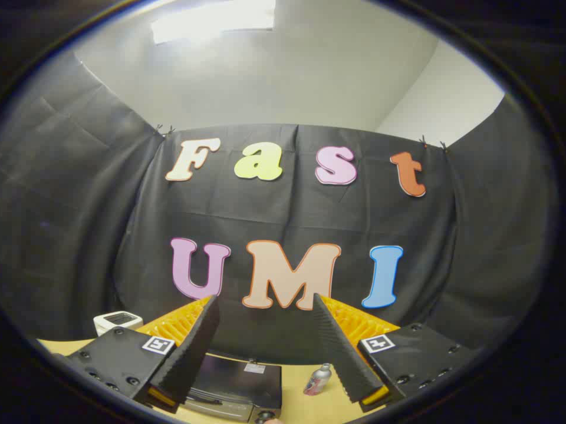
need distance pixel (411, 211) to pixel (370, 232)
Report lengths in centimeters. approx 23.7 cm
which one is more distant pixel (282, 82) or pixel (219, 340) The more distant is pixel (282, 82).
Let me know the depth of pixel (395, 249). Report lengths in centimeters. That's 65.2 cm.
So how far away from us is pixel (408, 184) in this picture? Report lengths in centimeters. Its depth is about 73.9 cm.
